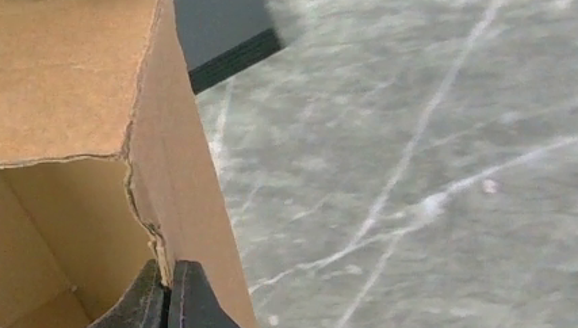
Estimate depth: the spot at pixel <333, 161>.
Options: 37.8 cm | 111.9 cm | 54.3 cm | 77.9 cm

37.8 cm

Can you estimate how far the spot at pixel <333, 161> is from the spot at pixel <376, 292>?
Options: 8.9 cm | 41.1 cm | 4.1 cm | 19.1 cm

8.9 cm

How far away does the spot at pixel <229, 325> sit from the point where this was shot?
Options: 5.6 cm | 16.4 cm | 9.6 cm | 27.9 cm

9.6 cm

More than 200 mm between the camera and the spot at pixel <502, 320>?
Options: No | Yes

Yes

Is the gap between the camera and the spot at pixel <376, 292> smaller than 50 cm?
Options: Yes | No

Yes

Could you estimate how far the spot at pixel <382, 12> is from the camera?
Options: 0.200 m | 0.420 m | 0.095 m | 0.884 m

0.420 m

